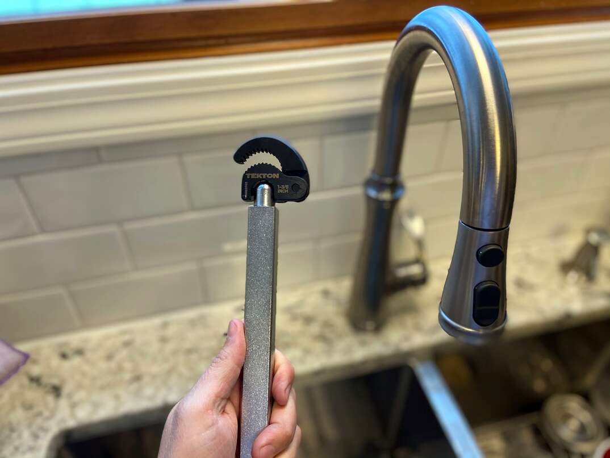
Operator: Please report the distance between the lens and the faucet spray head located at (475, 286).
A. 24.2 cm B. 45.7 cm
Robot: B.
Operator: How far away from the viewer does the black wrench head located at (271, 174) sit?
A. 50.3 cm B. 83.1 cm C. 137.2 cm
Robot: A.
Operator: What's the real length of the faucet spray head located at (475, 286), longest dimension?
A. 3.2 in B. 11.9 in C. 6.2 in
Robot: A.
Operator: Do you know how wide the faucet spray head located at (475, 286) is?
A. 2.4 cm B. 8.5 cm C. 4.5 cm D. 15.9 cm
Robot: C.
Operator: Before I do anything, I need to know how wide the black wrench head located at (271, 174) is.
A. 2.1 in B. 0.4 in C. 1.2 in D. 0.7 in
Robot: A.
